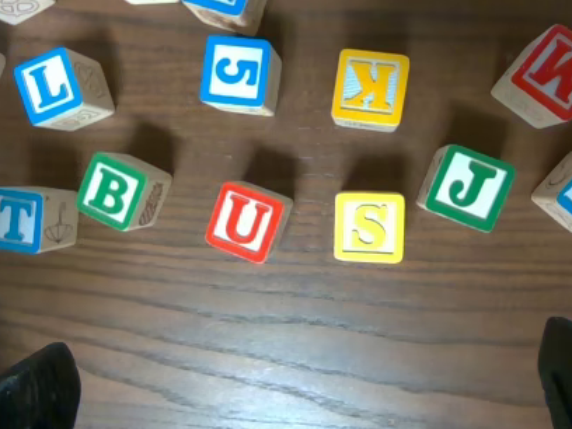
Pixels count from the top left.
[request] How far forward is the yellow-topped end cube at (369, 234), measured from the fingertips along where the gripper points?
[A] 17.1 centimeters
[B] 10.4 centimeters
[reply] [B] 10.4 centimeters
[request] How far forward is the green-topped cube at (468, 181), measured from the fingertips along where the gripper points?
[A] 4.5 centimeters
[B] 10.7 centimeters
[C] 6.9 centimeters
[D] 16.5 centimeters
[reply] [B] 10.7 centimeters
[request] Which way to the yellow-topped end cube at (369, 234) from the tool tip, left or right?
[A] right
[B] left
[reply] [A] right
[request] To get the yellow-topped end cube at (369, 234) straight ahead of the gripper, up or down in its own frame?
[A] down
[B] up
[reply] [A] down
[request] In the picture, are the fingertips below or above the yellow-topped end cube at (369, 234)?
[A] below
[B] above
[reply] [A] below
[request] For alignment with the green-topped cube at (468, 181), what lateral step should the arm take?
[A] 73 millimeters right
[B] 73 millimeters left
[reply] [A] 73 millimeters right
